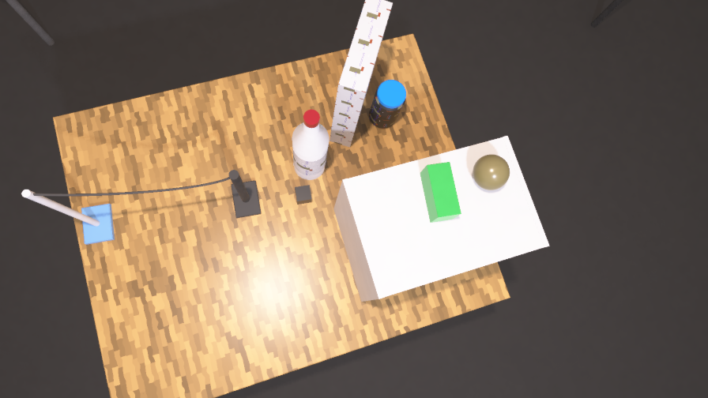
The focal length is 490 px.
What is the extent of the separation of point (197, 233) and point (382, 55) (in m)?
0.645

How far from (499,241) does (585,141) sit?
4.603 feet

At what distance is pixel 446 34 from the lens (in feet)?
6.968

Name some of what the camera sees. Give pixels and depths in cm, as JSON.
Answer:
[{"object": "ball", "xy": [491, 172], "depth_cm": 87.2}, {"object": "bottle", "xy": [310, 146], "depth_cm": 97.1}, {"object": "box", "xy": [440, 192], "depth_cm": 86.2}]

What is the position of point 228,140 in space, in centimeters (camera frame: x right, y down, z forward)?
(-30.2, -14.2, 117.6)

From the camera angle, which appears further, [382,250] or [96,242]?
[96,242]

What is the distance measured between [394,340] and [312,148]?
1072 millimetres

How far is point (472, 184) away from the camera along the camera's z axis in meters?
0.930

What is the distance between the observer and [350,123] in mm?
1060

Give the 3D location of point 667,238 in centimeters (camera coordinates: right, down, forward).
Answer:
(129.4, 16.5, 201.5)

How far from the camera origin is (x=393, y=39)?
50.49 inches

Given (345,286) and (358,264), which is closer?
(358,264)

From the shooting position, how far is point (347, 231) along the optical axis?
103.6cm

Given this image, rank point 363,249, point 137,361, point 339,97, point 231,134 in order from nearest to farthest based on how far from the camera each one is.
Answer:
point 363,249 < point 339,97 < point 137,361 < point 231,134

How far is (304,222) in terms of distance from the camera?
45.29 inches

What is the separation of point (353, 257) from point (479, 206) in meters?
0.292

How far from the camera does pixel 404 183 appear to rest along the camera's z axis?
0.917m

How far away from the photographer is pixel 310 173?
3.668 feet
